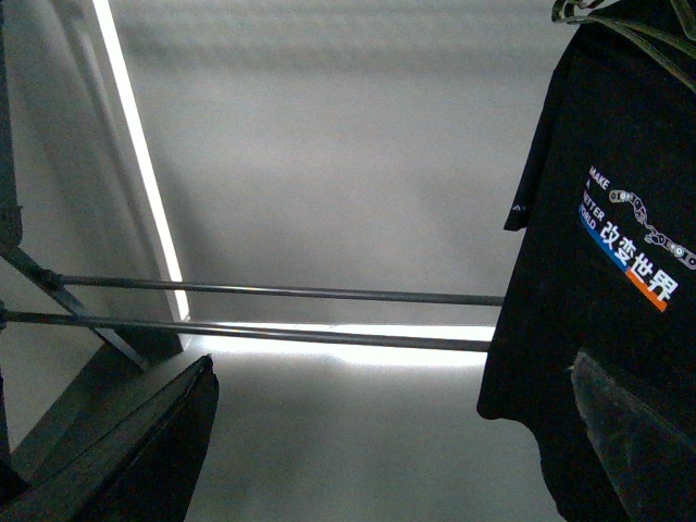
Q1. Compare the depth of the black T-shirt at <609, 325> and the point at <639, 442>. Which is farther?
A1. The black T-shirt at <609, 325> is the farther one.

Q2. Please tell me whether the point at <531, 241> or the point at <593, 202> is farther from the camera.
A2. Looks like the point at <531, 241>.

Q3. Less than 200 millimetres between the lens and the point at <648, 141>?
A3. no

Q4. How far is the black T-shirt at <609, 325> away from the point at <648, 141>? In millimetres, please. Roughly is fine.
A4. Around 247 millimetres.

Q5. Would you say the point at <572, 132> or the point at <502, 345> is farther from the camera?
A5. I'd go with the point at <502, 345>.

